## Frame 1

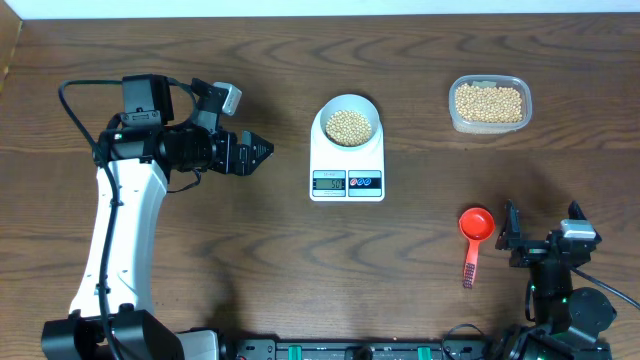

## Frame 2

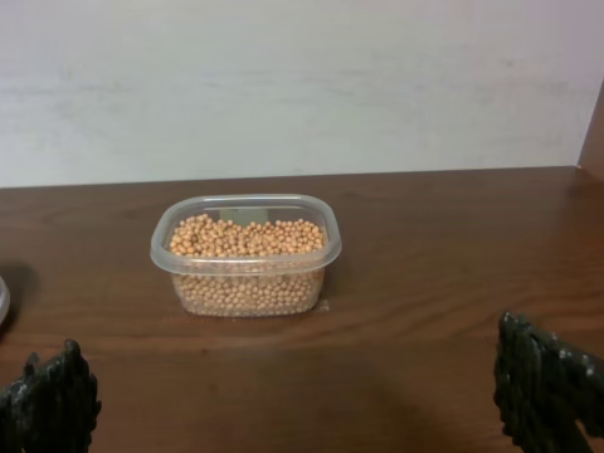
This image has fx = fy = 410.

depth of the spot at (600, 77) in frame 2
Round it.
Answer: 61 centimetres
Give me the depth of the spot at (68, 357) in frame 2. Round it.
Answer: 9 centimetres
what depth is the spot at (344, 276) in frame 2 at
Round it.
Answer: 42 centimetres
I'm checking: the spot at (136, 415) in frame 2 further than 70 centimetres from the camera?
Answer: no
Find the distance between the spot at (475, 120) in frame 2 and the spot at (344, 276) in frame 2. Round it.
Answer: 36 centimetres
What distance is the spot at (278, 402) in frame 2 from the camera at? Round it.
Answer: 29 centimetres
